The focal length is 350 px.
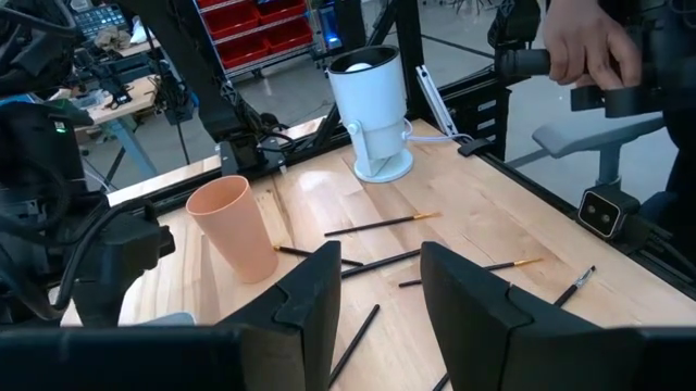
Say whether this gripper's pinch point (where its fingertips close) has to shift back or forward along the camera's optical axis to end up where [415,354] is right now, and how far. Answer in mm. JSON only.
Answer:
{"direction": "forward", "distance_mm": 234}

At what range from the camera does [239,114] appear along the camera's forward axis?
0.611 meters

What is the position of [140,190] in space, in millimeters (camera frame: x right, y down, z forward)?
(-455, -18, 757)

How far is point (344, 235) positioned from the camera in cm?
50.9

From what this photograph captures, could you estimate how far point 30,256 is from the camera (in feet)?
0.802

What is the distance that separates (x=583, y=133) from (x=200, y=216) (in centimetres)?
65.3

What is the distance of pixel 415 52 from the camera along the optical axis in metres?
0.668

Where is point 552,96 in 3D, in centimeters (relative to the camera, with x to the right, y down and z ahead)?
(139.5, -70.9, 241.0)

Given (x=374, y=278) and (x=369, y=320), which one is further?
(x=374, y=278)

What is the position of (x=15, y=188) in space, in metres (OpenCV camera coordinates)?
(-0.240, -0.007, 0.250)

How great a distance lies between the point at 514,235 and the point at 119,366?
1.513ft

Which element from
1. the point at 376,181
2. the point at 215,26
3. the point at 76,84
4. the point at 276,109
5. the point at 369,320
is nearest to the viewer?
the point at 369,320

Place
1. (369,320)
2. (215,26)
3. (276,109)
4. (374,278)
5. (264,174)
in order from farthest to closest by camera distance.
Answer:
(215,26) > (276,109) > (264,174) > (374,278) > (369,320)

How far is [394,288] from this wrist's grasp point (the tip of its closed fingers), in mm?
318

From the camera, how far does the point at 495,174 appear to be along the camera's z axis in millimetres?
542

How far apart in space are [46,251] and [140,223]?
60 millimetres

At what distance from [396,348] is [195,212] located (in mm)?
275

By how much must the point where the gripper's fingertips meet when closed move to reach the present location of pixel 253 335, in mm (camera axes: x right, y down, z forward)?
(-21, -4, -70)

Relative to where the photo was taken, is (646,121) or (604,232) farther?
(646,121)

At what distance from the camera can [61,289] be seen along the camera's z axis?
9.21 inches

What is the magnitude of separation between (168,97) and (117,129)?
37.8cm

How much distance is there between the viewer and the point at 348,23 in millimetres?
3931

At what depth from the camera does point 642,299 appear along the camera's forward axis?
1.104ft

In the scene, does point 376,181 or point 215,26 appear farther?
point 215,26

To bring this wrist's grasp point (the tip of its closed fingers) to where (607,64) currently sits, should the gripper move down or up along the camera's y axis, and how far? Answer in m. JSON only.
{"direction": "up", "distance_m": 0.148}

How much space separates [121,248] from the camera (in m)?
0.244

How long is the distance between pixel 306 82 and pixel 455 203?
3.897m
